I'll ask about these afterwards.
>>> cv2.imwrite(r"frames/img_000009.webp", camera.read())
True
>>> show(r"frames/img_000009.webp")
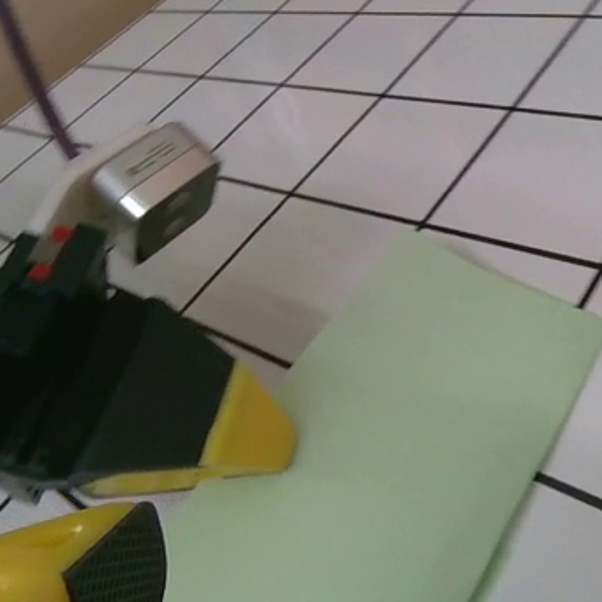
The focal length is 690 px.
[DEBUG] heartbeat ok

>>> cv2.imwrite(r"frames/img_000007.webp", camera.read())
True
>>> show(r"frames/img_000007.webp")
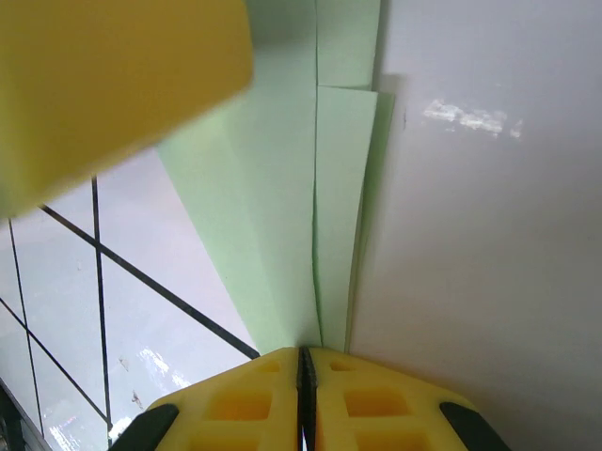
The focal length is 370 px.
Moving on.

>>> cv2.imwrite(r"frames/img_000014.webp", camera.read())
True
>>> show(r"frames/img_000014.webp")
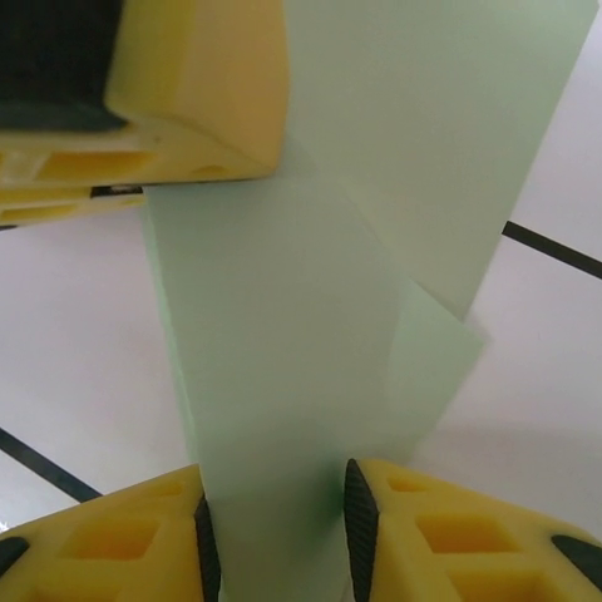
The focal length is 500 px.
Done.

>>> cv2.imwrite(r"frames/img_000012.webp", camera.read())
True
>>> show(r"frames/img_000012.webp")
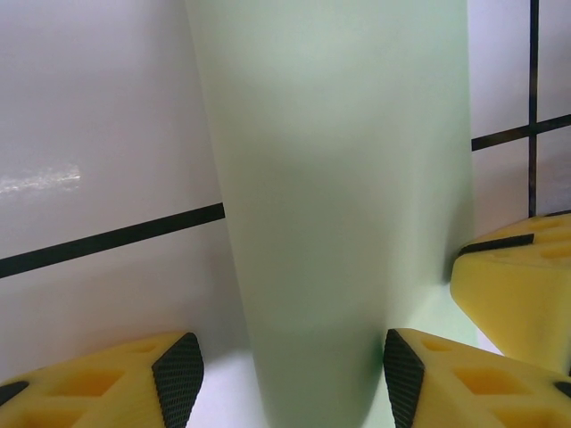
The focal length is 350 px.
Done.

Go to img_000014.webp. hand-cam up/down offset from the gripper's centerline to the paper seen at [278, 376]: 1 cm up
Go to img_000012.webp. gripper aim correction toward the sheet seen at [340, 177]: 1 cm to the right, 4 cm up
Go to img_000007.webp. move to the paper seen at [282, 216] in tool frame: 1 cm to the left, 4 cm up, 1 cm forward
